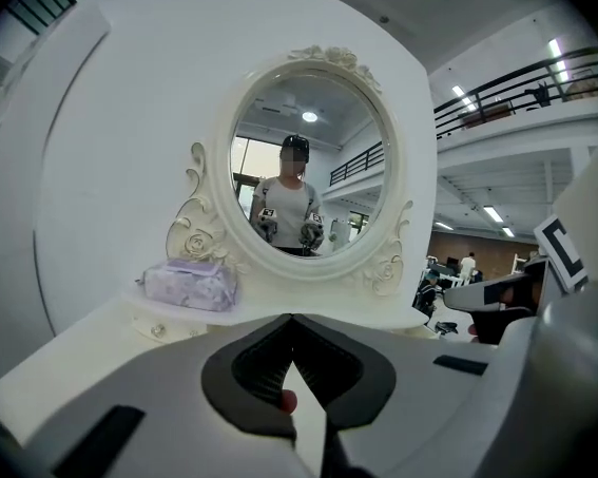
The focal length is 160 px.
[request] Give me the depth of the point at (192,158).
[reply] 11.3 in.
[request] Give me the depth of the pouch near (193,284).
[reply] 9.0 in.
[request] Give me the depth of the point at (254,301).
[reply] 12.9 in.
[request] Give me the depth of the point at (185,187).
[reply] 11.7 in.
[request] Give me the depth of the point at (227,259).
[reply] 13.6 in.
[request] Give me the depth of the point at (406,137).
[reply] 16.9 in.
